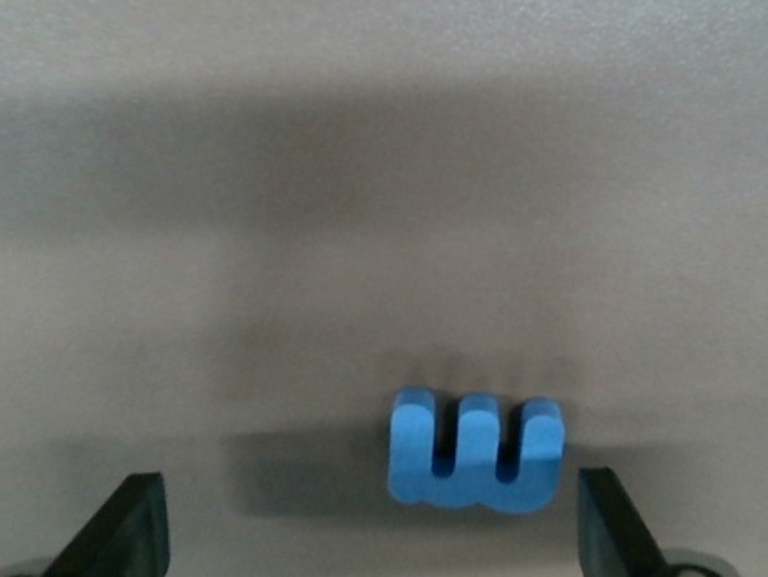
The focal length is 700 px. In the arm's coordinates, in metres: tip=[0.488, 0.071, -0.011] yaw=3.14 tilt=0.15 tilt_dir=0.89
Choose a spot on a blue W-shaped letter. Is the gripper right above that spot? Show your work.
Blue W-shaped letter: pixel (476, 451)
Going straight down, the gripper lands at: (374, 480)
Gap right in the image ≈ 0.024 m
Gap up in the image ≈ 0.015 m
Image right, in the arm's axes = (cos(yaw), sin(yaw)) = (cos(3.14), sin(3.14)) = (-1.000, 0.002)
Image up, in the arm's axes = (-sin(yaw), cos(yaw)) = (-0.002, -1.000)
Move = gap right × image right + gap up × image up = 0.024 × (-1.000, 0.002) + 0.015 × (-0.002, -1.000) = (-0.024, -0.015) m
New position = tip + move = (0.488, 0.071) + (-0.024, -0.015) = (0.464, 0.056) m
Length of the move = √((-0.024)² + (-0.015)²) = 0.028 m
Lined up (within 0.02 m)? 0.028 ≥ 0.02, so no
